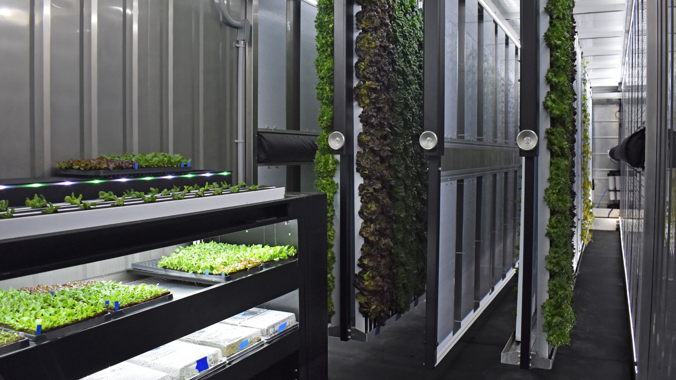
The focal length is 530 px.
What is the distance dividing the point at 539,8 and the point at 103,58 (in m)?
3.15

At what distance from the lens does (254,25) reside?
5445 millimetres

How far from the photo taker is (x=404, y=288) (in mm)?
4812

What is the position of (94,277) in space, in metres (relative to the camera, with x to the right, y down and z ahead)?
(-1.12, 0.40, 2.44)

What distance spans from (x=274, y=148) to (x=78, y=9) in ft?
7.92

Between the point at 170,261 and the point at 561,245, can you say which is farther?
the point at 561,245

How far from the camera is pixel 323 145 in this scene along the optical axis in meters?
4.25

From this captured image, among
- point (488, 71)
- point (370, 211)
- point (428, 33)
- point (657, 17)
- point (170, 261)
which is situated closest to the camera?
point (657, 17)

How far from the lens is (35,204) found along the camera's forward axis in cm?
210

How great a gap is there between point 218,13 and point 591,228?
33.9ft

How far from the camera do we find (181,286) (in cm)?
255

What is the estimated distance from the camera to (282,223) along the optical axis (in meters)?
3.19

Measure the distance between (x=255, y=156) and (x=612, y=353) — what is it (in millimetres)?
3686

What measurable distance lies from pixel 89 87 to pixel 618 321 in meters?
5.08

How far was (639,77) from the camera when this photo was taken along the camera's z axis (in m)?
3.99

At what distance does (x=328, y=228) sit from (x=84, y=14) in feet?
7.77

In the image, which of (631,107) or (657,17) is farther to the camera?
(631,107)

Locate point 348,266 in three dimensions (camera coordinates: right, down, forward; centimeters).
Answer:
(8, 60, 418)

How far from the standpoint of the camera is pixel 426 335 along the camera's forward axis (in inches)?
138

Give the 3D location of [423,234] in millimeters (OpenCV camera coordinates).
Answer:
(833, 436, 5145)

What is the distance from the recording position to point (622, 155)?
2.74m

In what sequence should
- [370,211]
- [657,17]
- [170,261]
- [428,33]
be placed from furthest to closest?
1. [370,211]
2. [428,33]
3. [170,261]
4. [657,17]
